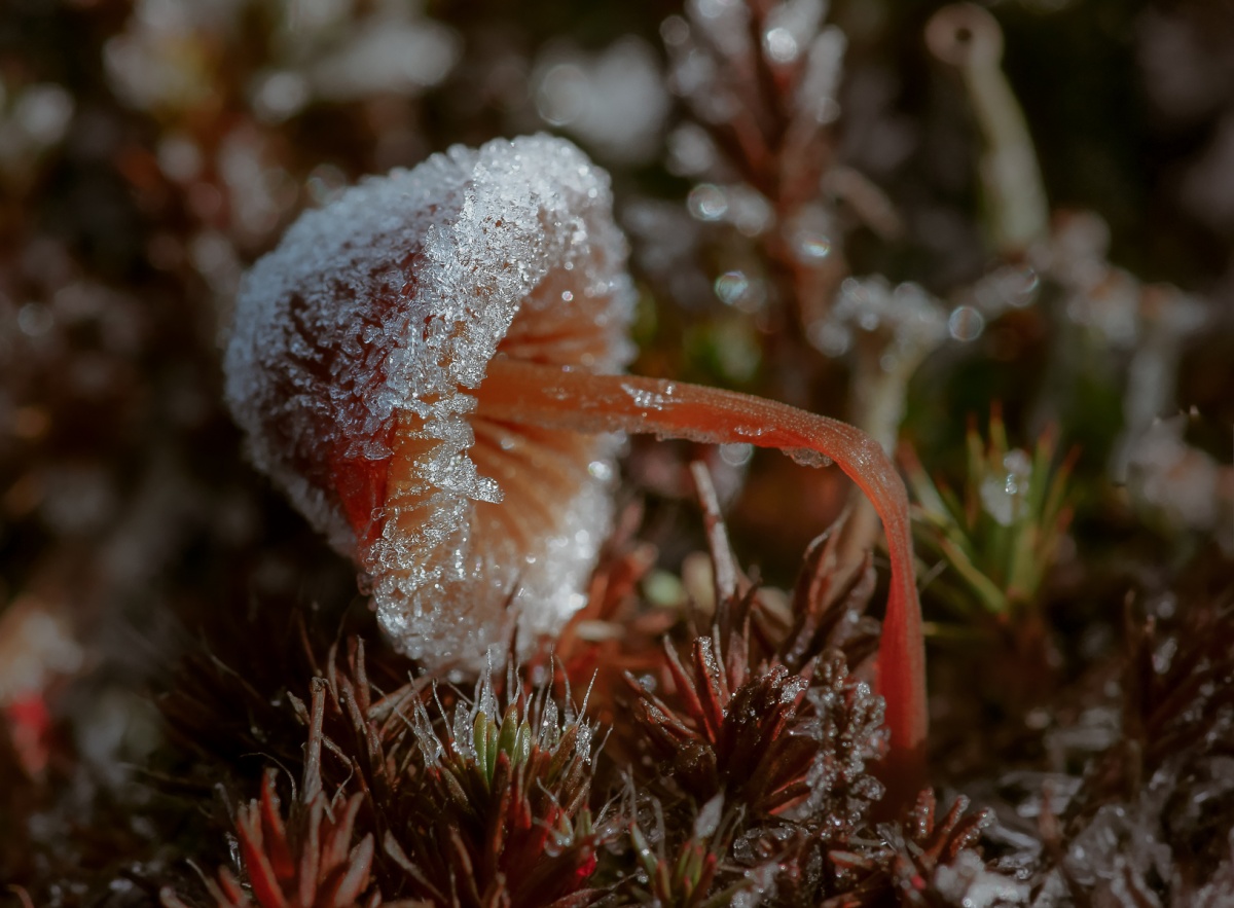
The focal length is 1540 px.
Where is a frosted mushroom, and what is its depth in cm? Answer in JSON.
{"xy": [492, 402], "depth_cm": 5.2}
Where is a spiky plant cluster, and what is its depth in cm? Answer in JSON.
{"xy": [993, 524], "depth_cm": 5.6}
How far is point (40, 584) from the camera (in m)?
0.069
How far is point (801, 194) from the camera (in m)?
0.066
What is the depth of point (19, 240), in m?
0.071
